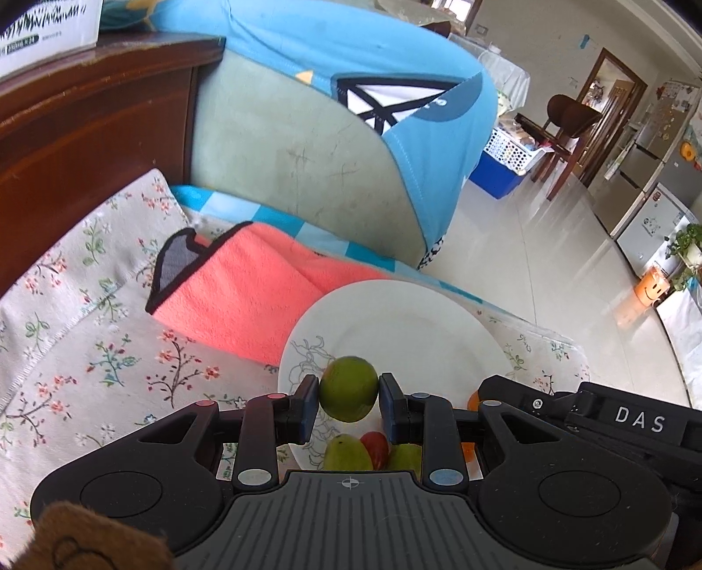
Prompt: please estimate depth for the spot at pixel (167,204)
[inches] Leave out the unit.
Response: 11.3

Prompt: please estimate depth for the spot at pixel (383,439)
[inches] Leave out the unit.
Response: 7.5

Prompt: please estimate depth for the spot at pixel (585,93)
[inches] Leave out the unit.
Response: 111.8

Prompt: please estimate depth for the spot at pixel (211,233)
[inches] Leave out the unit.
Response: 12.0

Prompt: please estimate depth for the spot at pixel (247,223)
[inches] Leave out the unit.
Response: 10.8

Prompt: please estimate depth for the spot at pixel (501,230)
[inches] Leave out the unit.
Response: 51.7

